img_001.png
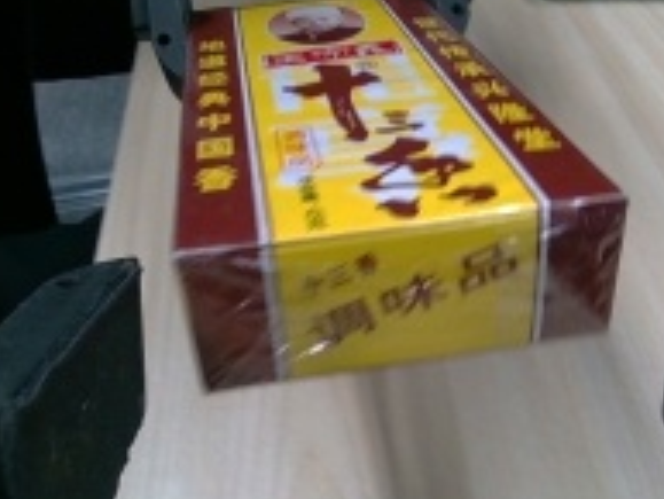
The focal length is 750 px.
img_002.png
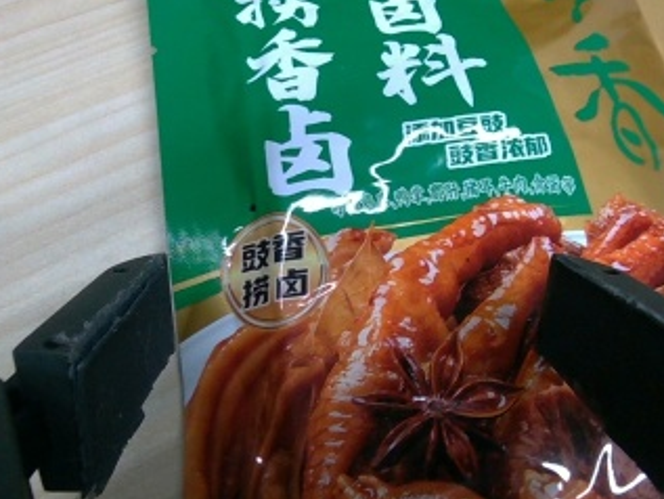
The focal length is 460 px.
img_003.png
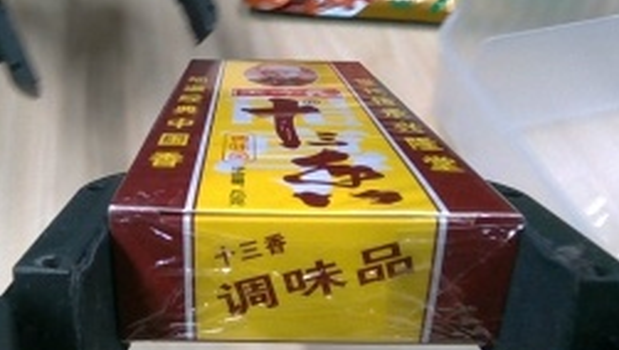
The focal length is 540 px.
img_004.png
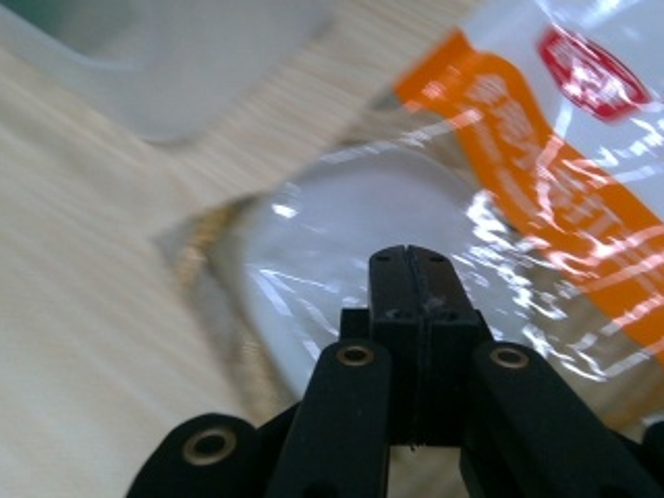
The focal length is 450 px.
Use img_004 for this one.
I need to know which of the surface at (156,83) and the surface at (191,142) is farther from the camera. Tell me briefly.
Farther: the surface at (191,142)
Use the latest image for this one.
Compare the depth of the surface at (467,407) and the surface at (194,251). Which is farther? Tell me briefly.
The surface at (194,251), I'd say.
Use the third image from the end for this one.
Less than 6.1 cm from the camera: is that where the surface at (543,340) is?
No.
